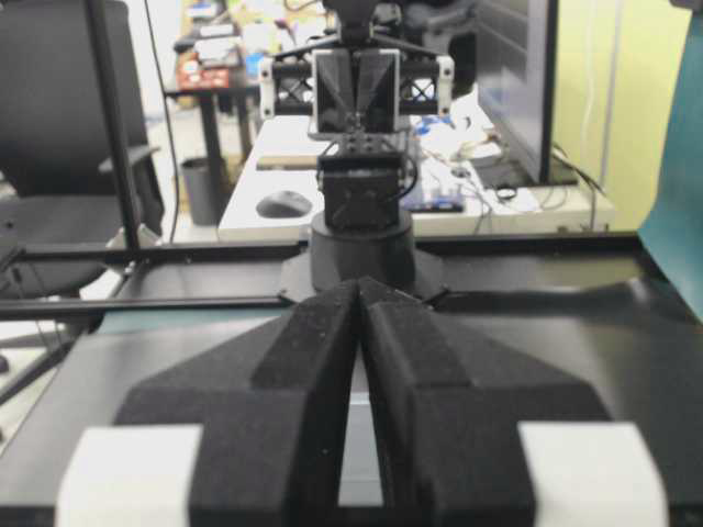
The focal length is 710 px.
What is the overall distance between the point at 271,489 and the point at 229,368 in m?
0.021

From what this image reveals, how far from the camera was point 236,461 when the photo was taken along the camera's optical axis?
78 mm

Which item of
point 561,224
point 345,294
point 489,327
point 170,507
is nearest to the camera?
point 170,507

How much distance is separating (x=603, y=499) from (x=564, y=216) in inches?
43.47

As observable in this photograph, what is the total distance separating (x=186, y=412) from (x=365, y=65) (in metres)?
0.558

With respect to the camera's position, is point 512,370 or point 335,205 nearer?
point 512,370

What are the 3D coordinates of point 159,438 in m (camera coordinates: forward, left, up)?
(0.079, 0.021, -0.018)

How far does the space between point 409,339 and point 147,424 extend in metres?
0.042

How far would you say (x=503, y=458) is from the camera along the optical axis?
78 millimetres

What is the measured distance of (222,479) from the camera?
0.078 m

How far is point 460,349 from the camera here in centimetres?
10.2

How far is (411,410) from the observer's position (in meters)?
0.084

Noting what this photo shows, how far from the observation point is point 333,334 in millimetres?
111

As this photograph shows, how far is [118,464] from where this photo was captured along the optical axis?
0.238ft

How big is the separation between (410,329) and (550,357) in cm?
60.5

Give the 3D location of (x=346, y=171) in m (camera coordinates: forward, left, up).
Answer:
(0.743, 0.001, 0.106)

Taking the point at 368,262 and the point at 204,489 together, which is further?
the point at 368,262

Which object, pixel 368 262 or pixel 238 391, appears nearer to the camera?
pixel 238 391

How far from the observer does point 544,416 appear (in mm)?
80

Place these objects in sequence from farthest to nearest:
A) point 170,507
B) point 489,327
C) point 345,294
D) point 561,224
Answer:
point 561,224, point 489,327, point 345,294, point 170,507

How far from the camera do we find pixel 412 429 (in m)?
0.083

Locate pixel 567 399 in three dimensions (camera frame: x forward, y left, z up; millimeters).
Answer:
(82, -25, -15)
